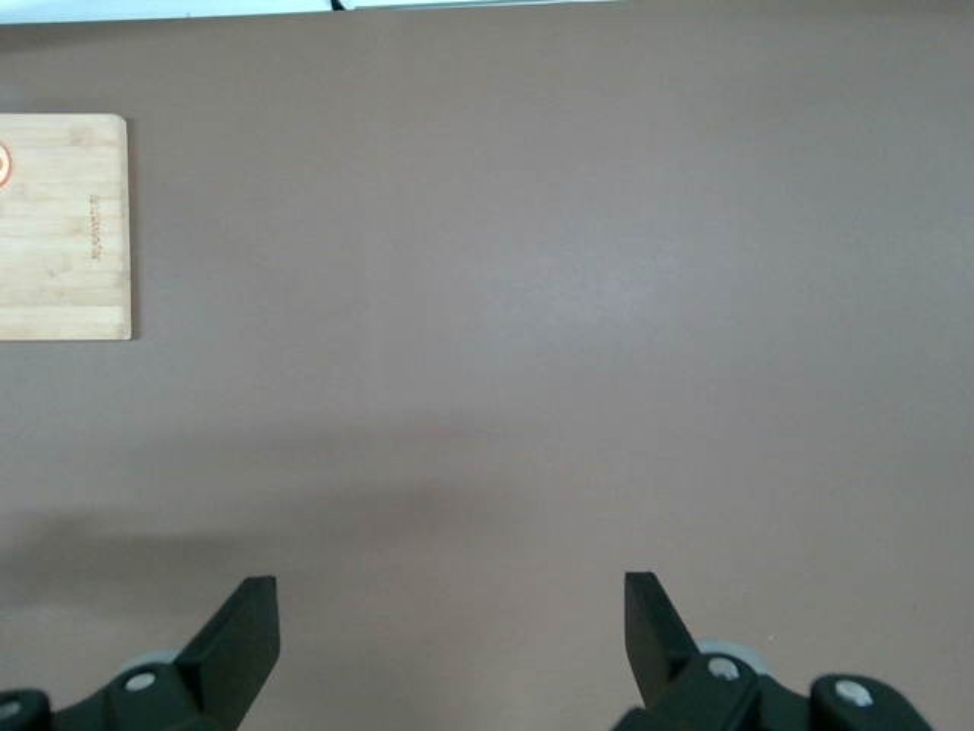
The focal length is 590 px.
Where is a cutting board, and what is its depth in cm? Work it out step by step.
Location: (66, 273)
Endpoints: (65, 114), (65, 338)
Size in the image = 338 - 114 = 224 px
Physical size ≈ 23.7 cm
Depth = focal length * physical size / size in the image = 590 * 23.7 / 224 = 62.4 cm
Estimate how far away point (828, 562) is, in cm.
64.5
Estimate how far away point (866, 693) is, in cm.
9.3
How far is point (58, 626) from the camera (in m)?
0.657
